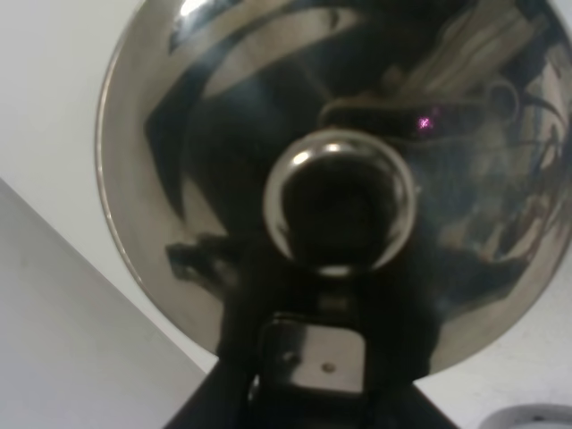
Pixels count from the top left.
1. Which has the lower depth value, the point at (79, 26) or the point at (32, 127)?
the point at (79, 26)
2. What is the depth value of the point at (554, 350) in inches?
around 9.3in
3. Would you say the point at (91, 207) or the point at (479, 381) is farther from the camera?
the point at (91, 207)
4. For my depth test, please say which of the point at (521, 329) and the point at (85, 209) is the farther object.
the point at (85, 209)
